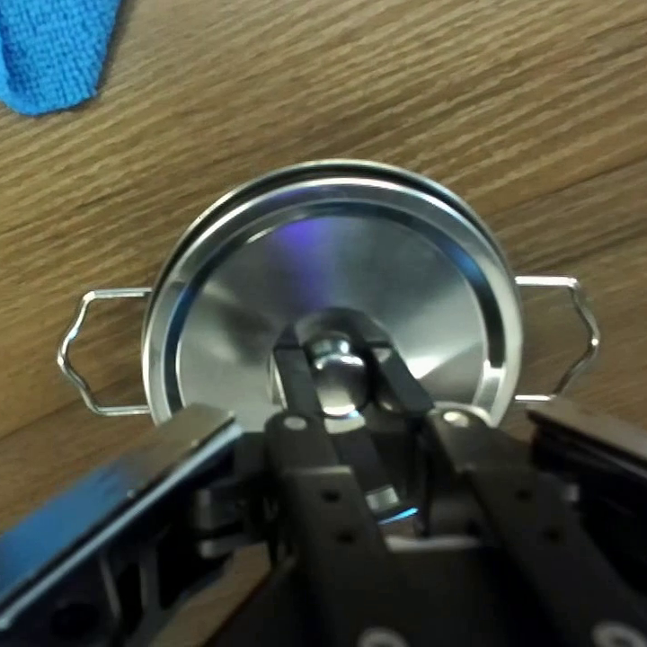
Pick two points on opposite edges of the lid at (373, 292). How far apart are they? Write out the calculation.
Actual size ≈ 9.6 cm
Opposite edges: (152, 298), (515, 289)
Apparent size = √((515 - 152)² + (298 - 289)²) = 363 px
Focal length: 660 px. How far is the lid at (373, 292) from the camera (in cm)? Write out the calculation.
Distance from the camera = focal length · actual size / apparent size = 660 · 9.6 / 363 = 17.5 cm
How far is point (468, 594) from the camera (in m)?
0.086
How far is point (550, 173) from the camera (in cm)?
18.5
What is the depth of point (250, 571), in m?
0.218
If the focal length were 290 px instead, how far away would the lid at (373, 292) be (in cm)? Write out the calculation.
Distance from the camera = focal length · actual size / apparent size = 290 · 9.6 / 363 = 7.7 cm
